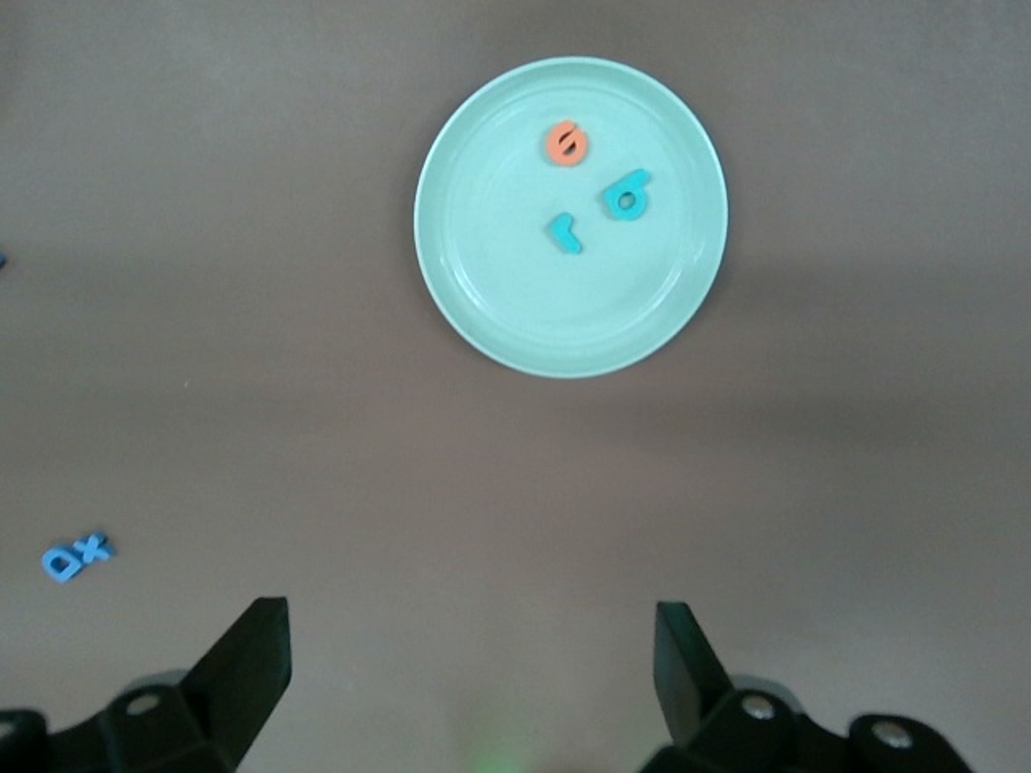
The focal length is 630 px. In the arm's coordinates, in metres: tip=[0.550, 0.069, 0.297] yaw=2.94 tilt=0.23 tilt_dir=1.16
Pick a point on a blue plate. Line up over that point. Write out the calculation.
Blue plate: at (550, 306)
Spot straight below the gripper: (519, 335)
Gap right in the image ≈ 0.022 m
Gap up in the image ≈ 0.019 m
Image right, in the arm's axes = (cos(yaw), sin(yaw)) = (cos(2.94), sin(2.94)) = (-0.980, 0.200)
Image up, in the arm's axes = (-sin(yaw), cos(yaw)) = (-0.200, -0.980)
Move = gap right × image right + gap up × image up = 0.022 × (-0.980, 0.200) + 0.019 × (-0.200, -0.980) = (-0.025, -0.014) m
New position = tip + move = (0.550, 0.069) + (-0.025, -0.014) = (0.525, 0.055) m
Length of the move = √((-0.025)² + (-0.014)²) = 0.029 m
Already lined up (within 0.02 m)? 0.029 ≥ 0.02, so no
